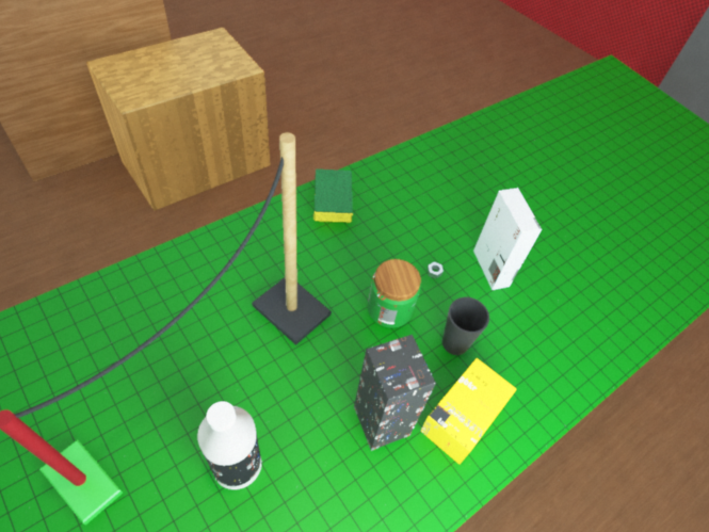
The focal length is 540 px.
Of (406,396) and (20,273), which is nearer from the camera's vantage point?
(406,396)

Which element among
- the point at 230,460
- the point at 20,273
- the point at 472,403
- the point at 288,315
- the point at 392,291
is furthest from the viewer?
the point at 20,273

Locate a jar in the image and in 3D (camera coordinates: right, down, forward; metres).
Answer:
(393, 293), at (0.063, 0.044, 0.860)

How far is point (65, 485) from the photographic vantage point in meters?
0.747

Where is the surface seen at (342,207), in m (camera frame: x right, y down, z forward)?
(-0.022, -0.113, 1.049)

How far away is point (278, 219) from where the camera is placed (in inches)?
41.77

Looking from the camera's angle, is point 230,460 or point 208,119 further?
point 208,119

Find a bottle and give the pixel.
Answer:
(230, 446)

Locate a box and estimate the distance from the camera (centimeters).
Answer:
(392, 390), 65.8 centimeters

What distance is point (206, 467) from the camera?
2.578 ft

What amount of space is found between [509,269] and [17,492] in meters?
0.806

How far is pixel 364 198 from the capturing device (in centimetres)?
111.0

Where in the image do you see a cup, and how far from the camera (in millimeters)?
(467,320), 909 millimeters

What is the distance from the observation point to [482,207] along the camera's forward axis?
112.5 centimetres

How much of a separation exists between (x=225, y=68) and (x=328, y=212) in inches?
45.35

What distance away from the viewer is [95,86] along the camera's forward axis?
197.5cm

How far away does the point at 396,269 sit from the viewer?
888 mm

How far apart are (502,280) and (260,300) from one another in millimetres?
437

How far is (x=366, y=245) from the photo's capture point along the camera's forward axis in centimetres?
104.0

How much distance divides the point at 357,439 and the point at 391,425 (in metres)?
0.097

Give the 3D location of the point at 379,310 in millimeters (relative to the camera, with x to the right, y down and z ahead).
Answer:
(42, 75, 904)
